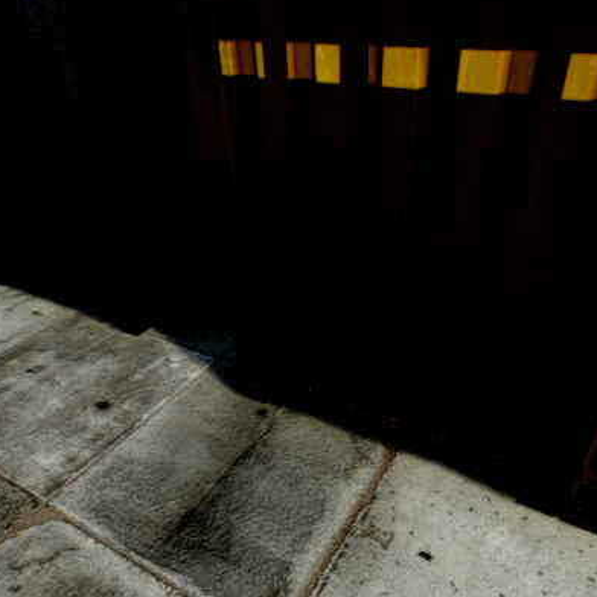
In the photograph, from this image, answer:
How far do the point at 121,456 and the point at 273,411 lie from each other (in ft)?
4.00

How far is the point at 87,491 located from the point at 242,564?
1324 millimetres

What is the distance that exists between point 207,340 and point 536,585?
3.57 meters

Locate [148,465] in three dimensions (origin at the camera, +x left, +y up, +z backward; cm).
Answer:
(112, -128, -364)

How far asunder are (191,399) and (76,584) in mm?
1670

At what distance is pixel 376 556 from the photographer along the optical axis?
9.35 ft

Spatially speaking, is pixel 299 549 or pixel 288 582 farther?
pixel 299 549

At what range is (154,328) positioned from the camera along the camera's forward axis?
5.28 m

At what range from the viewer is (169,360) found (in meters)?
4.77

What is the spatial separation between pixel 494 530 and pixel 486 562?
245 mm

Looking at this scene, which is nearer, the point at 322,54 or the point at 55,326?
the point at 322,54

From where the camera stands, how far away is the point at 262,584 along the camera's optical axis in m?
2.76

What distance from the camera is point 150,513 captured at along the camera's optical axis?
3.26 meters

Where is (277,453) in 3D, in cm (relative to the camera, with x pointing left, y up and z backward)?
(15, -121, -365)

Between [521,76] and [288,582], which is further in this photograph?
[288,582]

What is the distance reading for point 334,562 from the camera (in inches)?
112

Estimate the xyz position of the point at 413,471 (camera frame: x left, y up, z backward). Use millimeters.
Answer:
(-848, -1282, -3400)

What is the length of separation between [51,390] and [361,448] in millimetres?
2849

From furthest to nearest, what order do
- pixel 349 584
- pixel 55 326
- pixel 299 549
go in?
pixel 55 326, pixel 299 549, pixel 349 584

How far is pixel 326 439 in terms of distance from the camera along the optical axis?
374 centimetres

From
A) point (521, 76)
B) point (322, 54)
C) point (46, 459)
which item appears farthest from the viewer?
point (46, 459)

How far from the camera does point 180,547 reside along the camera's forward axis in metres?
3.02

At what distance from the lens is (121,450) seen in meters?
3.79
